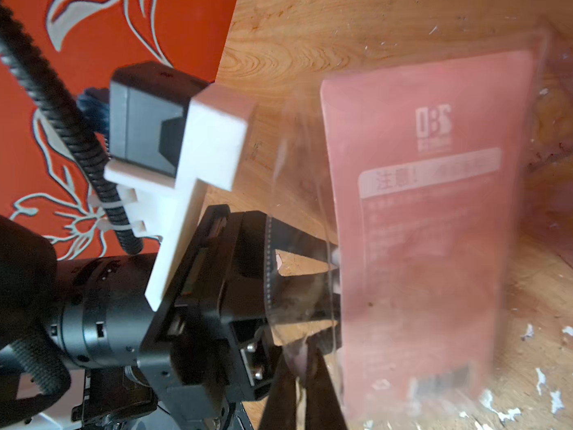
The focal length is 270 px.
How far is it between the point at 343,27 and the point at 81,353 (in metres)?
0.325

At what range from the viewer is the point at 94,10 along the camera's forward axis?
448mm

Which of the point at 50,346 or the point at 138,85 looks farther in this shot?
the point at 50,346

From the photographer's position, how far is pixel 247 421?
332 millimetres

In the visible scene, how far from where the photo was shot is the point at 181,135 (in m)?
0.093

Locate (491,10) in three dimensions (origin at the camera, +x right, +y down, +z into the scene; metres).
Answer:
(0.139, -0.129, 0.174)

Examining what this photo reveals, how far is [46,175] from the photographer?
499mm

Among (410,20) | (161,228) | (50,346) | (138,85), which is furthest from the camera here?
(410,20)

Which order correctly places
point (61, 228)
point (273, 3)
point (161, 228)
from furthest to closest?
point (61, 228), point (273, 3), point (161, 228)

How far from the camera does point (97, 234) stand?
1.894 feet

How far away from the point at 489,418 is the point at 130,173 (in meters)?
0.218

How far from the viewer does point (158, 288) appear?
121 mm

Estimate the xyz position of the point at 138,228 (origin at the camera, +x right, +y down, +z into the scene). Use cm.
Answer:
(-6.3, 0.5, 12.3)

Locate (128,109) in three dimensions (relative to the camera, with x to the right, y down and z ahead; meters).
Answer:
(-0.051, -0.032, 0.091)

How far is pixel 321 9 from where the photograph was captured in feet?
1.026

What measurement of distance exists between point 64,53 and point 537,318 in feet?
2.118

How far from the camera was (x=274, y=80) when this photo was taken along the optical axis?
0.372m

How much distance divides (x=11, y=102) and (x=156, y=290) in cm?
52.2

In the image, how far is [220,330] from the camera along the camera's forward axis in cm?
11.5

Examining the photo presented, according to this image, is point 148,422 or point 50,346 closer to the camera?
point 50,346

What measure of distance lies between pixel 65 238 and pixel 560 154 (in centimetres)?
70.7

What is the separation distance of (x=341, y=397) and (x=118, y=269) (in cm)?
12.1
